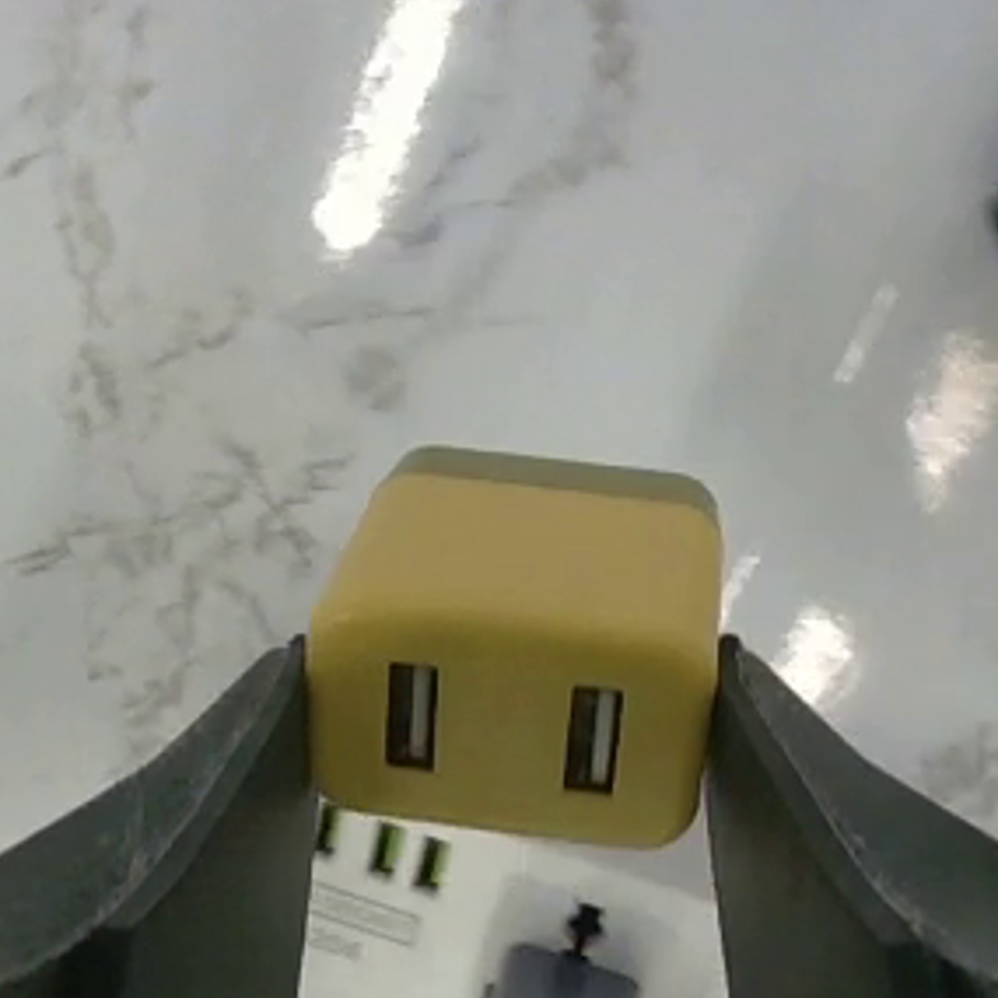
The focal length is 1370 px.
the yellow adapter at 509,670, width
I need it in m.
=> Roughly 0.039 meters.
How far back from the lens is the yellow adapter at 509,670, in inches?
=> It's roughly 5.2 inches from the lens.
